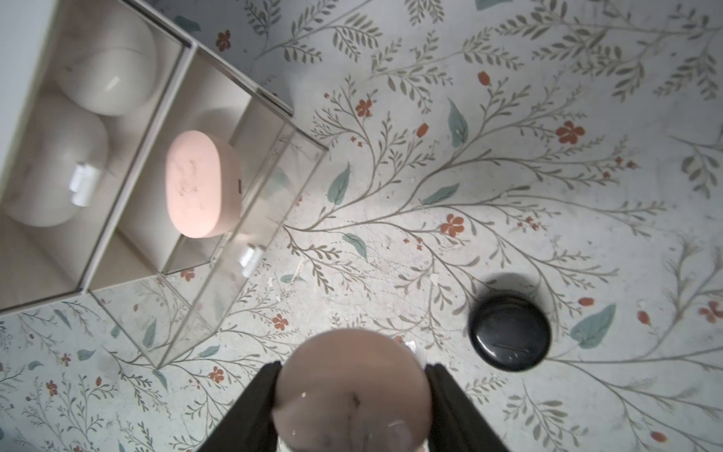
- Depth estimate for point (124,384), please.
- 28.7 cm
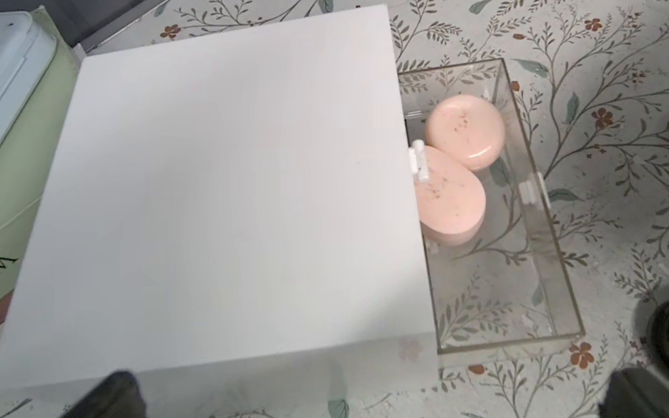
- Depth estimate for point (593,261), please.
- 30.9 cm
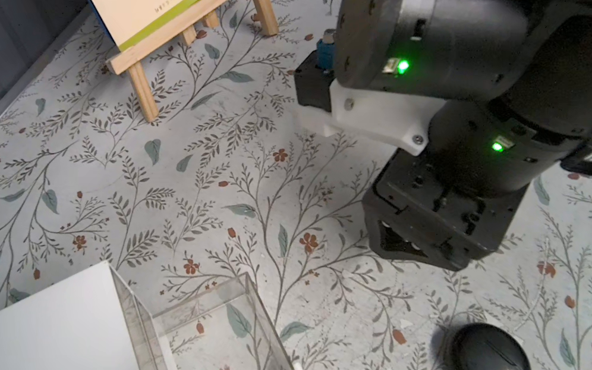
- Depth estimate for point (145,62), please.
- 46.4 cm
